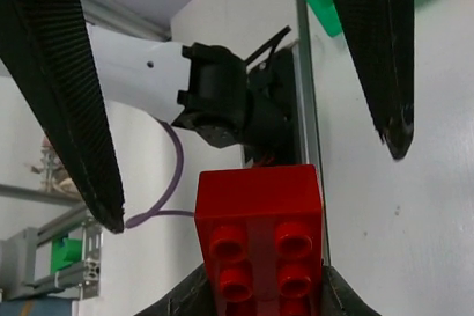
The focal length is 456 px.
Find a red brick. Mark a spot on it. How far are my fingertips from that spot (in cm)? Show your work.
Where the fingertips would meet: at (268, 273), depth ≈ 14.9 cm
Red brick: at (260, 259), depth ≈ 12.2 cm
Forward = object depth − fingertip depth = 12.2 − 14.9 = -2.7 cm
Right of the fingertips ≈ -0.1 cm
Down from the fingertips ≈ -0.7 cm
Distance = √(forward² + right² + down²) = √((-2.7)² + (-0.1)² + (-0.7)²) = 2.8 cm
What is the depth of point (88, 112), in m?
0.11
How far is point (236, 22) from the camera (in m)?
0.65
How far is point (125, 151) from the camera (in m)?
0.84
